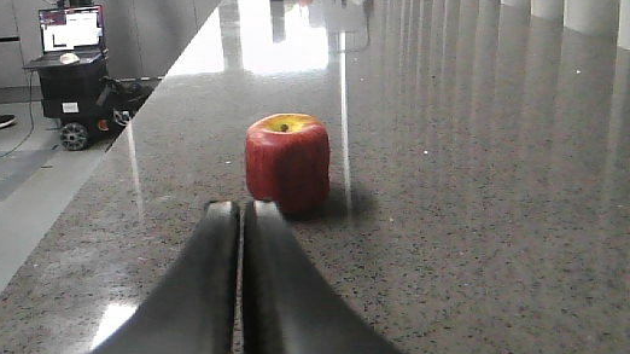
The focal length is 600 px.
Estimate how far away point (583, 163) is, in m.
0.476
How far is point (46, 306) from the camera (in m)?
0.354
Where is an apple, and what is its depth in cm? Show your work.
Pixel: (289, 161)
Endpoints: (287, 114), (287, 214)
Size in pixels = 214 - 114 = 100 px
Actual size ≈ 7.4 cm
Distance = focal length · actual size / size in pixels = 600 · 7.4 / 100 = 44.4 cm
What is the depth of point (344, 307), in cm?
8.4
